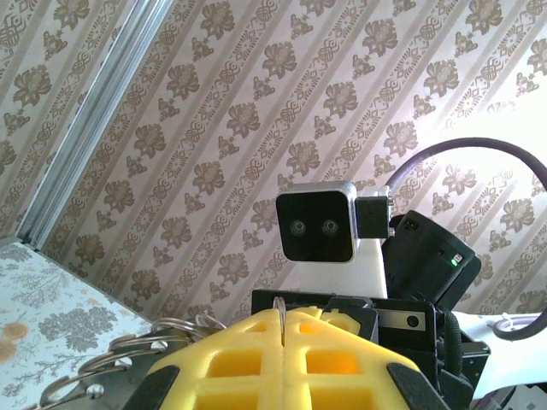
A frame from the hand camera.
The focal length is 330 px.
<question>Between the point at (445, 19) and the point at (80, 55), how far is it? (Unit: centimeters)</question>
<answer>Roughly 65.9 centimeters in a straight line.</answer>
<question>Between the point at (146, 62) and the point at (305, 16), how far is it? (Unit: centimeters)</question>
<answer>Roughly 32.2 centimeters in a straight line.</answer>
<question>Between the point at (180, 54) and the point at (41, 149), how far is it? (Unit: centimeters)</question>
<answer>Roughly 31.4 centimeters in a straight line.</answer>
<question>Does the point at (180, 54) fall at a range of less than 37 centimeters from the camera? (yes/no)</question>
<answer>no</answer>
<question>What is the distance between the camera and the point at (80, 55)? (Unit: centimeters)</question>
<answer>The depth is 56.1 centimeters.</answer>
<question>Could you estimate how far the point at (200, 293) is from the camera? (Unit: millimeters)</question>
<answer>Close to 710 millimeters.</answer>
